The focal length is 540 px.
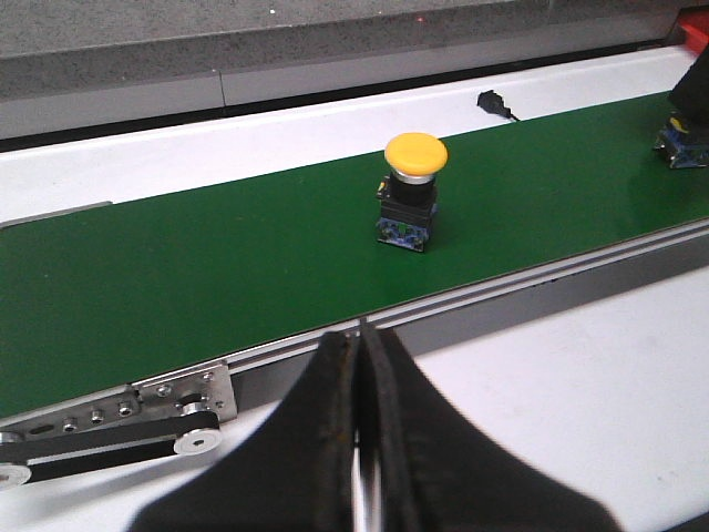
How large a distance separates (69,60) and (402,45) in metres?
0.33

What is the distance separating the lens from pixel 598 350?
1.320 feet

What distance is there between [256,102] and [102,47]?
15.8 cm

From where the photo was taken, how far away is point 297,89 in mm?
597

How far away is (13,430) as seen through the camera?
284 millimetres

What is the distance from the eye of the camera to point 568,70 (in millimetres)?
676

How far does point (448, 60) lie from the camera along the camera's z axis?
632 millimetres

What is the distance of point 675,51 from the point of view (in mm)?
718

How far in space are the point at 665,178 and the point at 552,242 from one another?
127 millimetres

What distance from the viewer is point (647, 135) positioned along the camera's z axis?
18.46 inches

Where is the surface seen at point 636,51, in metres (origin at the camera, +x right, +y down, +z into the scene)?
(0.368, -0.248, 0.717)

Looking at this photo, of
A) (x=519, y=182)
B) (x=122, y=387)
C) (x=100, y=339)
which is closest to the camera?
(x=122, y=387)

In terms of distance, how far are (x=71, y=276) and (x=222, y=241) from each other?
95mm

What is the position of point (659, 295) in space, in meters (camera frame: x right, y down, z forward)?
(0.244, 0.043, 0.440)

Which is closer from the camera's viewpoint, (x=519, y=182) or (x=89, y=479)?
(x=89, y=479)

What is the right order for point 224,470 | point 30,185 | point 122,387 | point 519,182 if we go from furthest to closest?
point 30,185
point 519,182
point 122,387
point 224,470

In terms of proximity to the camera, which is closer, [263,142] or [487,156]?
[487,156]

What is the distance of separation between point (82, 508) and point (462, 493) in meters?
0.34

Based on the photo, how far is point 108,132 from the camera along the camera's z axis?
22.27 inches

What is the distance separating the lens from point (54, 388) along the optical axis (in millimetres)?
296

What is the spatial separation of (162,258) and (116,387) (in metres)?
0.09

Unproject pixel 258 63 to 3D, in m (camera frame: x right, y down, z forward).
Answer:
(-0.098, -0.180, 0.553)

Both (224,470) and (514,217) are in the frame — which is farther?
(514,217)
